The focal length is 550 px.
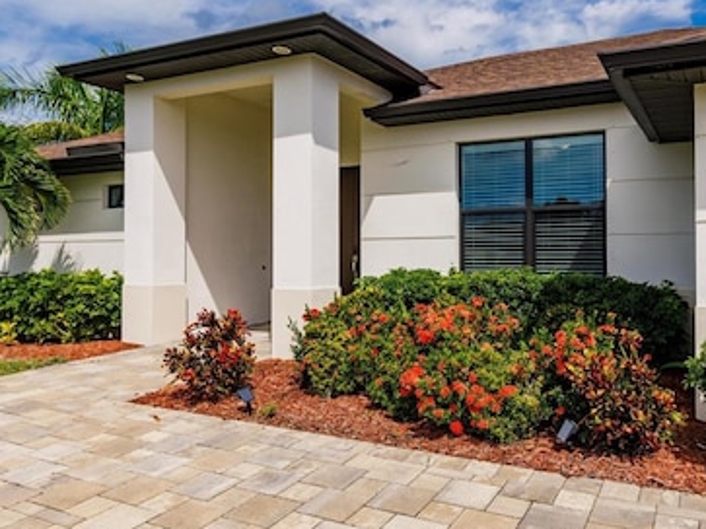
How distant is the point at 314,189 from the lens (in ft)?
23.3

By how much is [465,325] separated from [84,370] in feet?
16.0

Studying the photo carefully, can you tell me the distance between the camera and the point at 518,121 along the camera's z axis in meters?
7.12

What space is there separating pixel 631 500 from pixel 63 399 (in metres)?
5.32

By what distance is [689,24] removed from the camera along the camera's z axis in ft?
29.3

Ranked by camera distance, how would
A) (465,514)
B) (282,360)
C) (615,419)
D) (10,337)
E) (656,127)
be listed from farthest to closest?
(10,337), (282,360), (656,127), (615,419), (465,514)

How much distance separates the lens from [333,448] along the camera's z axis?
169 inches

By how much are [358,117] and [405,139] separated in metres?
1.73

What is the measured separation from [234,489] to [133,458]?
1.05m

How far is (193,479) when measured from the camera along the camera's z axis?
3836 mm

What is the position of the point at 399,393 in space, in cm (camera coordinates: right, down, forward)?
(43, 111, 475)

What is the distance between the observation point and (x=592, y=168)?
6.73 m

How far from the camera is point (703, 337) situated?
14.8 feet

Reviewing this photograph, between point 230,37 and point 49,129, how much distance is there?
1302 centimetres

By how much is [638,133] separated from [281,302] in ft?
16.4

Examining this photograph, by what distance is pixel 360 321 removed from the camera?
19.4 feet

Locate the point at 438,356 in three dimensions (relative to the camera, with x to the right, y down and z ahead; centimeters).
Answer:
(76, 79, 467)

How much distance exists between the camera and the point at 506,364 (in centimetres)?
441

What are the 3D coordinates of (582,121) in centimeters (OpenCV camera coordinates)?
(298, -184, 672)

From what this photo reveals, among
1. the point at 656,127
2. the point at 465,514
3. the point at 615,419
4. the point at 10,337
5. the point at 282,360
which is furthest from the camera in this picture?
the point at 10,337

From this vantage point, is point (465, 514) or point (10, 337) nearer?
point (465, 514)

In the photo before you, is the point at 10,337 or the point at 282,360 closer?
the point at 282,360

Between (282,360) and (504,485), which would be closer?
(504,485)
